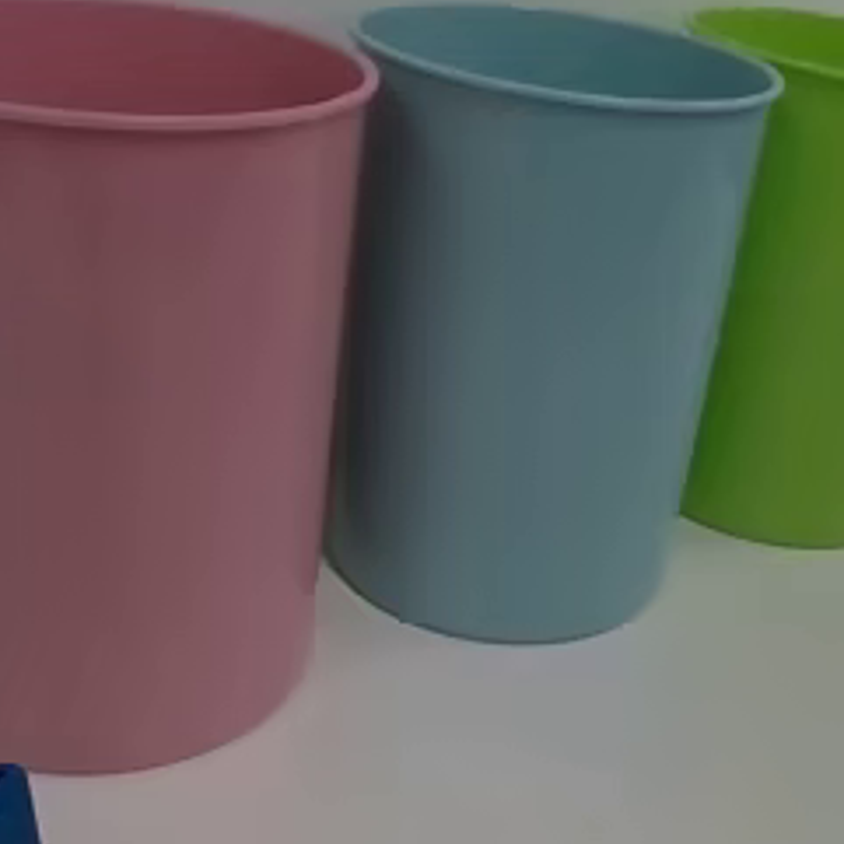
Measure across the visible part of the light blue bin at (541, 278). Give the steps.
True size: about 26.3 cm
Opposite edges: (527, 638), (572, 17)
Apparent size = sqrt((572 - 527)^2 + (638 - 17)^2) = 623 px
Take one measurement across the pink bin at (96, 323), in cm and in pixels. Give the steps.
True size: about 26.3 cm
Opposite edges: (32, 764), (101, 0)
Apparent size = sqrt((101 - 32)^2 + (764 - 0)^2) = 767 px
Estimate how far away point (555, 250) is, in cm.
47.6
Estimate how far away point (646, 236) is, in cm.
48.2
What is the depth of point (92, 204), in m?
0.363
